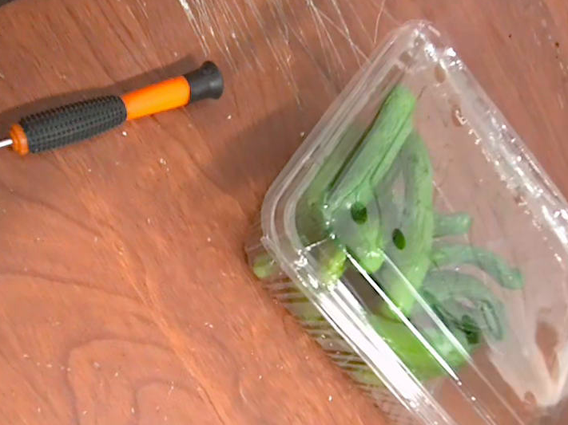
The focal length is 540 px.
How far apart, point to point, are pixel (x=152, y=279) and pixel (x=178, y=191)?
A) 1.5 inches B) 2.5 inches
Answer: A)
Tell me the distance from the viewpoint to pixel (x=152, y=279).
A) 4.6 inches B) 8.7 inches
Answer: B)
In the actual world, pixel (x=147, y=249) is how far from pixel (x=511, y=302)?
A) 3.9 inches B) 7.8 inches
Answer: B)
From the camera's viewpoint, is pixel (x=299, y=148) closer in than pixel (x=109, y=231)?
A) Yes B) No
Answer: B)
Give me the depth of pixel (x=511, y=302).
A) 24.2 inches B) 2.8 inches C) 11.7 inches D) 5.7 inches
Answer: C)
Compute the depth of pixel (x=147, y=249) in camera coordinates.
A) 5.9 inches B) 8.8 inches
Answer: B)
